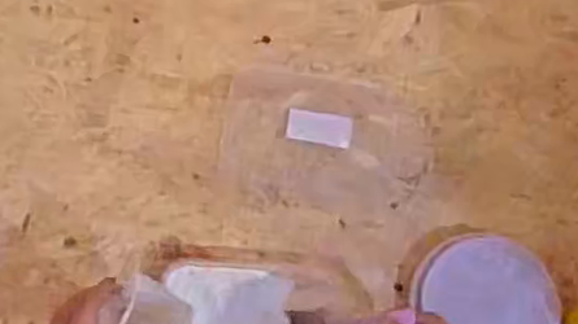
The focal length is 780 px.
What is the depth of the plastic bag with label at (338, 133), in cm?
78.6
